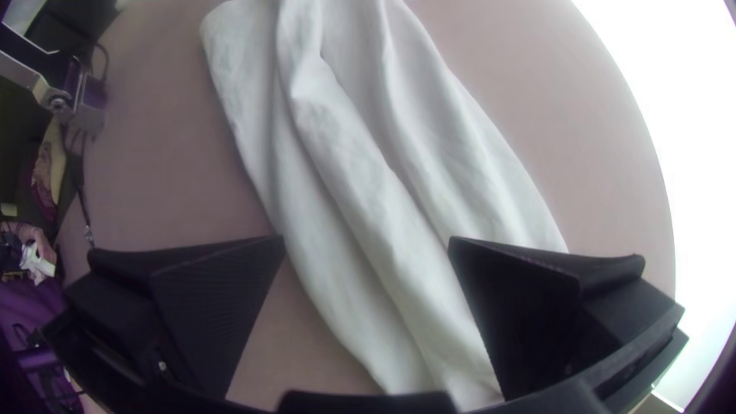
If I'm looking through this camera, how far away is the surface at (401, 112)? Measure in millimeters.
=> Somewhere near 196 millimeters.
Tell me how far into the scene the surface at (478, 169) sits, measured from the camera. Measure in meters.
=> Looks like 0.184 meters.
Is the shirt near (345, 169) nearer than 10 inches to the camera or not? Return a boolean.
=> True
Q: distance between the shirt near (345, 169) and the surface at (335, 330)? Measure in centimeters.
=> About 13.0 centimeters, straight-line.
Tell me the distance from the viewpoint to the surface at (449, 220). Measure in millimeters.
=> Its depth is about 184 millimeters.
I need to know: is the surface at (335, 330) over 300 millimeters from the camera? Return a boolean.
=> False
